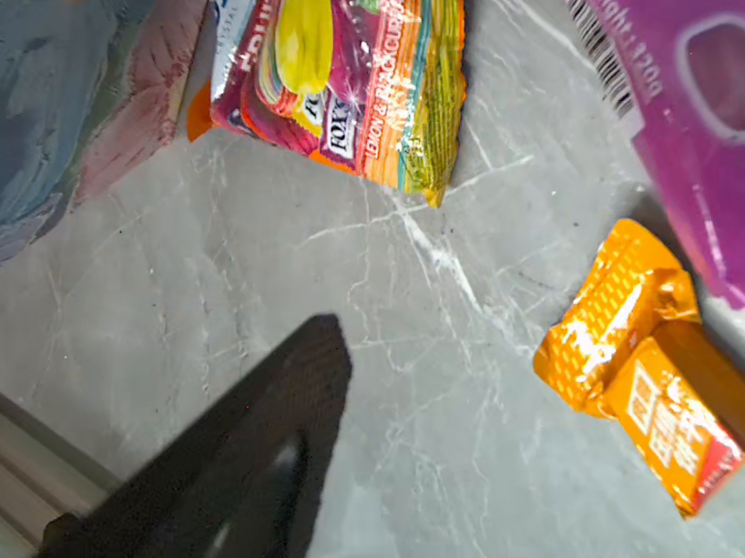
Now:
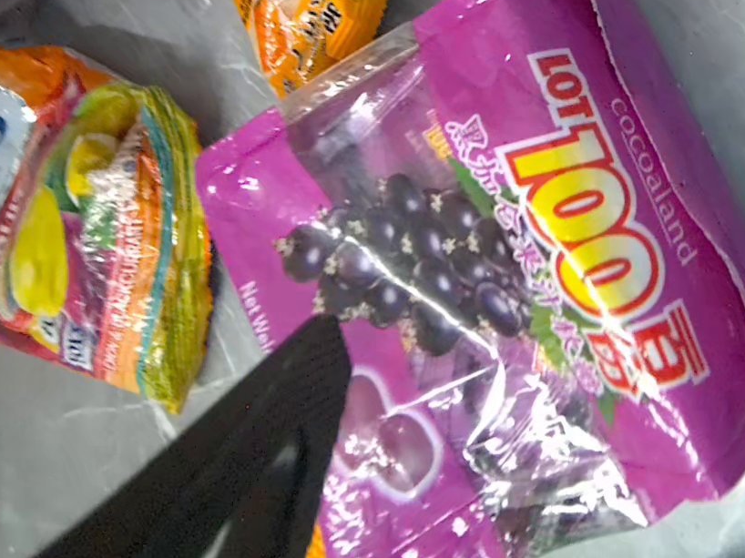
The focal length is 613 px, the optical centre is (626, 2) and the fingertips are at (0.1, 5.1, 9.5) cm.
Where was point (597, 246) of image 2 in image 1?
out of view
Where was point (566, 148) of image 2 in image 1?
out of view
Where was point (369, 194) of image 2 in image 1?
out of view
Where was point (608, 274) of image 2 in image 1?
out of view
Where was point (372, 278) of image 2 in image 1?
out of view
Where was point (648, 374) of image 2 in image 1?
out of view
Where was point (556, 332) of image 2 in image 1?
out of view
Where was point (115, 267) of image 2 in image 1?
[381, 27]
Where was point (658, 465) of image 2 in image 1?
out of view
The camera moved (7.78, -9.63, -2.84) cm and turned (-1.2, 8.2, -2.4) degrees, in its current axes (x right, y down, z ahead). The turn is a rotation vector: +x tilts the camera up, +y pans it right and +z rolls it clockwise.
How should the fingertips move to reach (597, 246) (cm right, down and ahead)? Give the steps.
Same point in image 1: out of view, so can't triangulate
Estimated depth ≈ 14.8 cm
Right of the camera ≈ -0.7 cm
Down from the camera ≈ 5.5 cm
Offset = (right, down, depth) - fingertips = (-0.7, 5.5, 14.8) - (0.1, 5.1, 9.5) = (-0.8, 0.4, 5.3) cm
Would the fingertips close on that exact spot? no
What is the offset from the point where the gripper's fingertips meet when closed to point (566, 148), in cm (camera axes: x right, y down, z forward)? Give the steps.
Same point in image 1: out of view, so can't triangulate
Estimated depth ≈ 15.1 cm
Right of the camera ≈ -1.5 cm
Down from the camera ≈ 3.4 cm
Offset = (right, down, depth) - fingertips = (-1.5, 3.4, 15.1) - (0.1, 5.1, 9.5) = (-1.6, -1.7, 5.6) cm
Would the fingertips close on that exact spot? no
